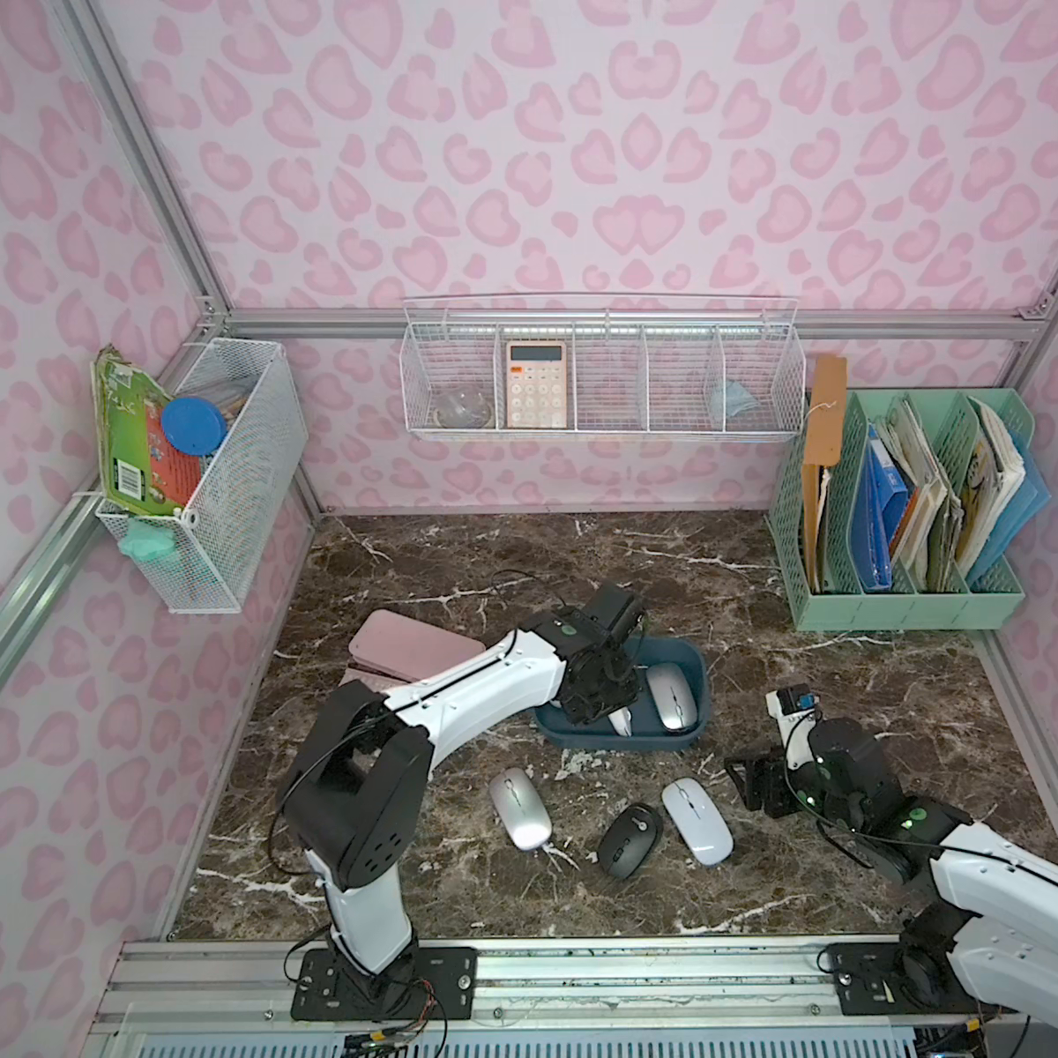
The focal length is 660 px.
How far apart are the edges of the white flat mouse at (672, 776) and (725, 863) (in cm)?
12.3
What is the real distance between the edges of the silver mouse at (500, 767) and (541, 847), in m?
0.116
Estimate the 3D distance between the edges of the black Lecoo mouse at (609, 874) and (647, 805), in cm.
9.4
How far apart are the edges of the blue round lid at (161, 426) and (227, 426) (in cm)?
7.7
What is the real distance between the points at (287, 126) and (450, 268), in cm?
24.1
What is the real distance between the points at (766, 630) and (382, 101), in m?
0.884
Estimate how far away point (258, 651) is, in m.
1.093
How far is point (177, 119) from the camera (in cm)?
78.5
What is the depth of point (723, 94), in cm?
78.0
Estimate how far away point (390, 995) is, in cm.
65.0
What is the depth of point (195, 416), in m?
0.758
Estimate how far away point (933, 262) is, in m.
0.928
